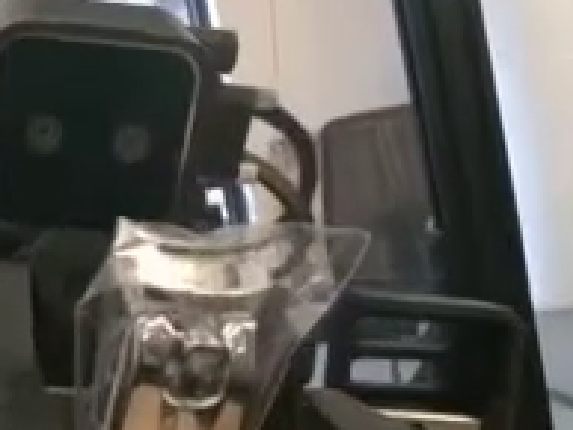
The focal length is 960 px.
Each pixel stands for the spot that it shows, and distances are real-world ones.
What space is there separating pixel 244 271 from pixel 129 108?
109mm

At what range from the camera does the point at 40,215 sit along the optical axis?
0.204 meters

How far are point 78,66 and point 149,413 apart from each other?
0.115 metres

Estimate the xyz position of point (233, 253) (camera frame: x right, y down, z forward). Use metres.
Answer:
(-0.006, 0.004, 0.102)

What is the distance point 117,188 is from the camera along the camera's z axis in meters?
0.207

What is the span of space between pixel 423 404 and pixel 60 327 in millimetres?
78

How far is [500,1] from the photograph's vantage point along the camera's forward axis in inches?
171.57

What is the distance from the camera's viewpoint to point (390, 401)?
0.209 meters

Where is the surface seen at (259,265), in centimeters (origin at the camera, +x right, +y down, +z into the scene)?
(-0.3, 0.5, 10.2)

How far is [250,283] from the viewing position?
0.100 metres

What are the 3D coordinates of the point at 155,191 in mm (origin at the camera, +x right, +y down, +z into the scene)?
(-29, -5, 210)

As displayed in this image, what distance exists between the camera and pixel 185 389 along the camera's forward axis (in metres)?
0.096

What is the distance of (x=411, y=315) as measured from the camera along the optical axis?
202 mm

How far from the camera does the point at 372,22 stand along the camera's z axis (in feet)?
13.945

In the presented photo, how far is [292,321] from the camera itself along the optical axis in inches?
3.95
